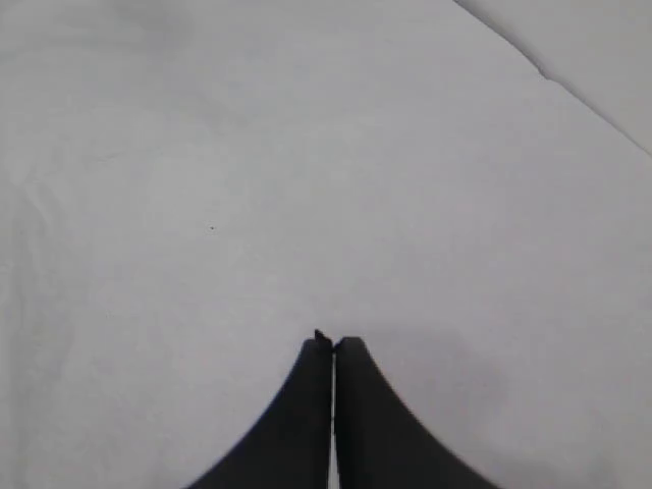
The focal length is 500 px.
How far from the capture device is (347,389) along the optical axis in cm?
9.3

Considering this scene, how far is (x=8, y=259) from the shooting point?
0.852ft

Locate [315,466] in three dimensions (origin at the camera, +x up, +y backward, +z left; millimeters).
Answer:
(-34, -70, 2)

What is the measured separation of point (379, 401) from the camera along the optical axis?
0.09m

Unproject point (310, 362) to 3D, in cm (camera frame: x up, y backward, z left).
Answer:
(-2.8, -10.2, 0.4)

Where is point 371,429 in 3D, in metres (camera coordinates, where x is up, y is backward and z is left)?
(-0.032, -0.079, -0.006)

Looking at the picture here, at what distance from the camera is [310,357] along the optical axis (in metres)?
0.10

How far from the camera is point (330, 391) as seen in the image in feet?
0.31

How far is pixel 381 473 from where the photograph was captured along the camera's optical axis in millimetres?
67

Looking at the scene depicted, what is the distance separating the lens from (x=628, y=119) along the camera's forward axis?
0.810 ft

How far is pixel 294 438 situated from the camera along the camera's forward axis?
77 mm

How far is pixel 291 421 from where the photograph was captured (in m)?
0.08
